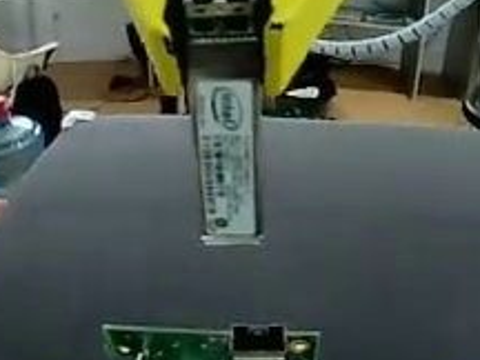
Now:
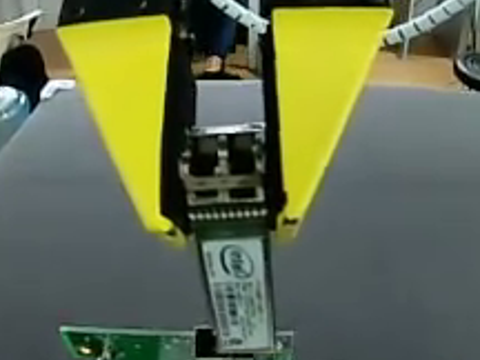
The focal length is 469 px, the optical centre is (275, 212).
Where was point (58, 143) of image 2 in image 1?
[80, 168]
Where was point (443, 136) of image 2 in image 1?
[451, 171]
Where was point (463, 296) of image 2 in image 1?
[470, 321]
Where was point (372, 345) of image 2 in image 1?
out of view
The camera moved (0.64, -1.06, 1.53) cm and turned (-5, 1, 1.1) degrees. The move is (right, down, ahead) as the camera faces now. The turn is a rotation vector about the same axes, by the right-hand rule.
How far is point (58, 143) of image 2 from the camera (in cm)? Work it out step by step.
In image 1: (80, 168)
Lens distortion: too large to triangulate
Estimated depth ≈ 44.8 cm
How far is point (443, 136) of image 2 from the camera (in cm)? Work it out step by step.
In image 1: (451, 171)
Lens distortion: too large to triangulate
Estimated depth ≈ 47.7 cm
